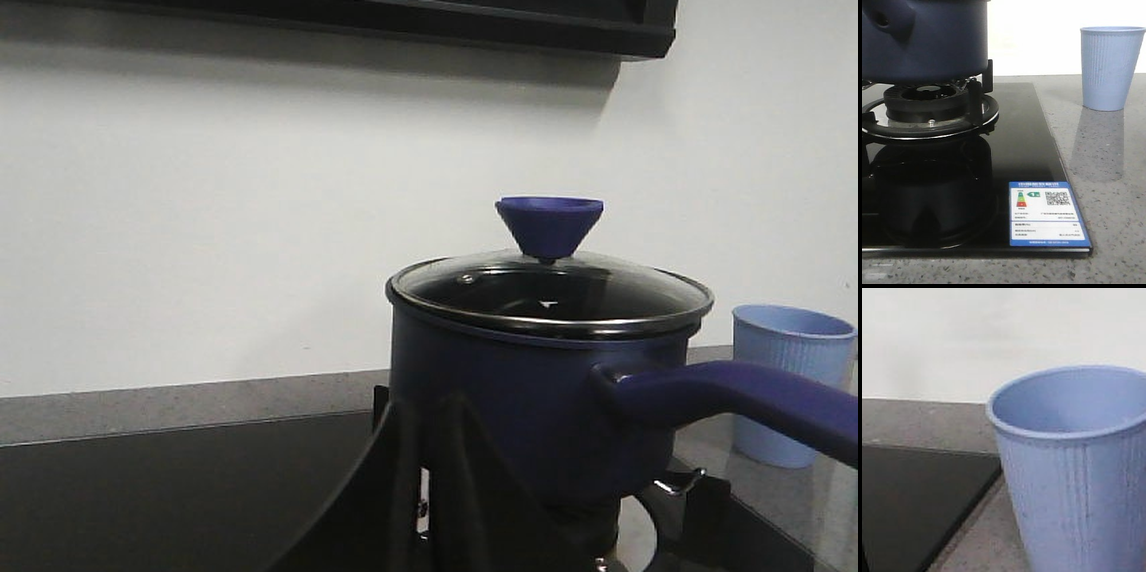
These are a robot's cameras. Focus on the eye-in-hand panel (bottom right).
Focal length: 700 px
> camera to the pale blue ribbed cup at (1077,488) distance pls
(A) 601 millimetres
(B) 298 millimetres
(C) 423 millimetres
B
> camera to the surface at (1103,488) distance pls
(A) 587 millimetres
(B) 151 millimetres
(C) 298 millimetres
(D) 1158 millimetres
C
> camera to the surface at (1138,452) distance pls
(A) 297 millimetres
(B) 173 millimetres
A
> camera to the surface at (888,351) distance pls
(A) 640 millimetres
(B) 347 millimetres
A
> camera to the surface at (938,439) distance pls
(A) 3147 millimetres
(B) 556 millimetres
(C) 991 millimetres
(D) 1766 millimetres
B
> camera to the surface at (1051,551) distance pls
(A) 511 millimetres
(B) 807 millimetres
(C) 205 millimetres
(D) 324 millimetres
D
